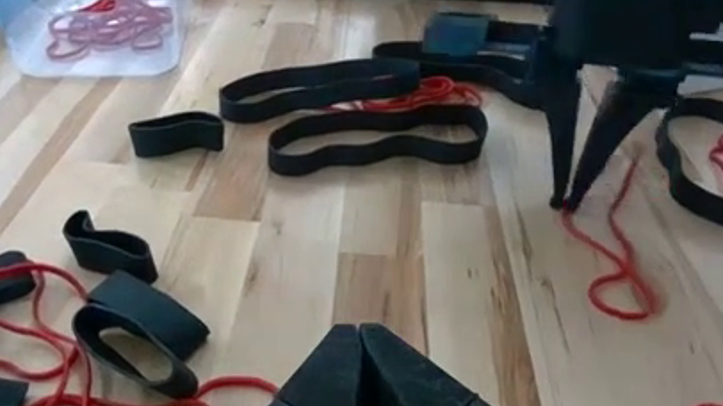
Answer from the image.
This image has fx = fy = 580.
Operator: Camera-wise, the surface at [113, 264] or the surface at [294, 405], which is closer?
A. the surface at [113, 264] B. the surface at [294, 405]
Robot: B
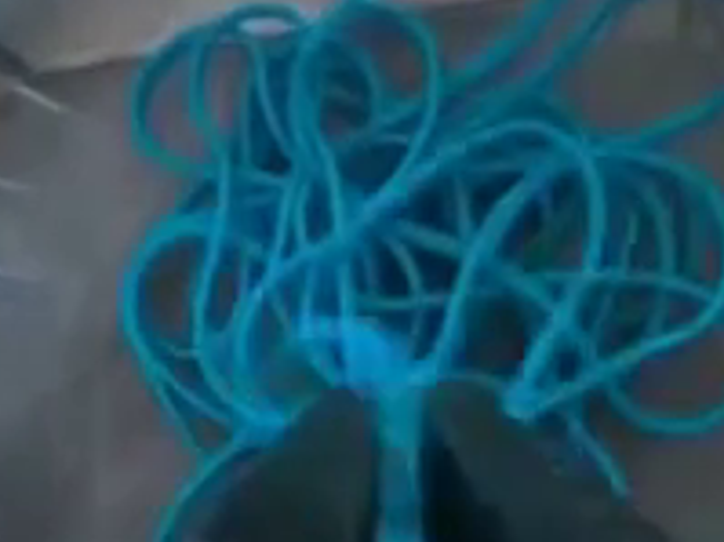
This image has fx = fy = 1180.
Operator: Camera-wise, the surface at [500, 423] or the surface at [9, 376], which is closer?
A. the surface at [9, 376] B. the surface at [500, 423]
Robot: B
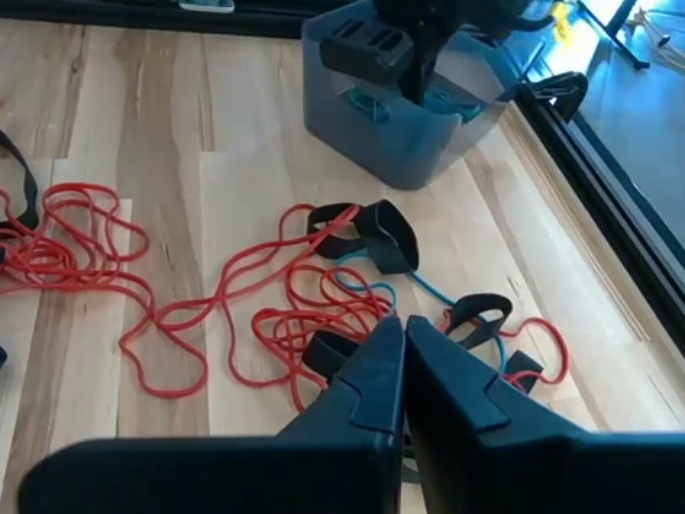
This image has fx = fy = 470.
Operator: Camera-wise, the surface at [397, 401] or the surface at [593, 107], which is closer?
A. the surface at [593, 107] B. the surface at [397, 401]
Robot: B
